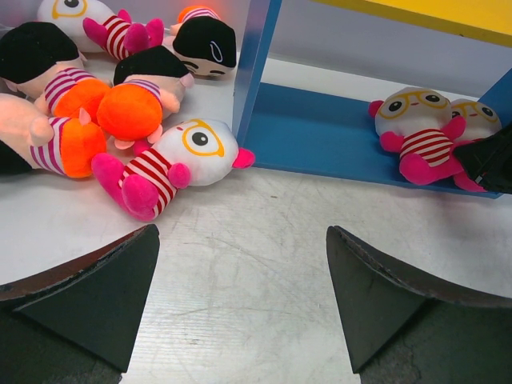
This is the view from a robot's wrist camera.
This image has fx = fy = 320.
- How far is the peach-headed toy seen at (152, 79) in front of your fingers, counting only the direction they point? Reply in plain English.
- Only counting the approach direction, the peach-headed toy seen at (152, 79) is forward of the fingertip plane by 32.5 cm.
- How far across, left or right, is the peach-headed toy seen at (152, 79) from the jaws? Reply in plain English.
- Measured left/right from the fingertips, the peach-headed toy seen at (152, 79) sits 14.5 cm left.
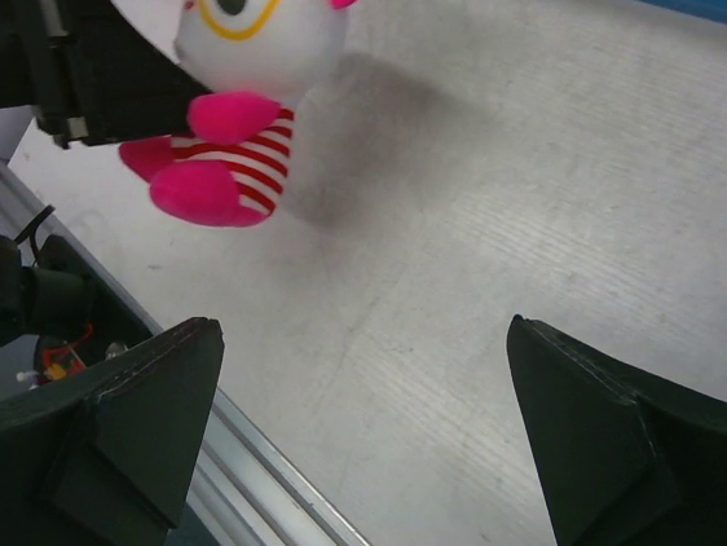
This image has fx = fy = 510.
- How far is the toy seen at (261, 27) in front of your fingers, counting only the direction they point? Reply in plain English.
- Only counting the approach direction, the toy seen at (261, 27) is forward of the fingertip plane by 18.1 cm.
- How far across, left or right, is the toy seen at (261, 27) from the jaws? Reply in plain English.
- Measured left/right from the fingertips, the toy seen at (261, 27) sits 5.1 cm left.
